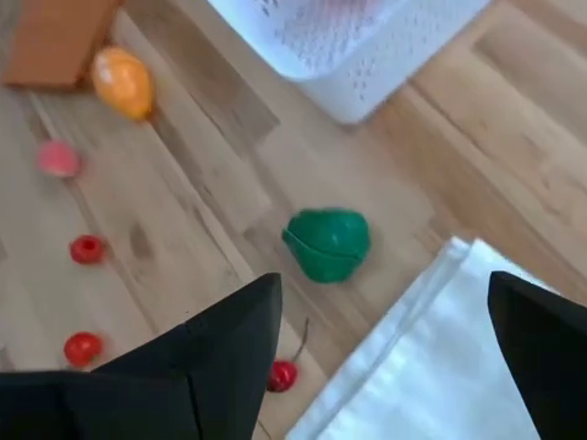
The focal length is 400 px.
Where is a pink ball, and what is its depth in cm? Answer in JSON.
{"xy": [58, 158], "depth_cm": 34.3}
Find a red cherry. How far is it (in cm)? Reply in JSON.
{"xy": [82, 350], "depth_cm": 29.8}
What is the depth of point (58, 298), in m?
0.34
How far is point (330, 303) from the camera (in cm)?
27.2
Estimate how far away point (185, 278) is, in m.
0.31
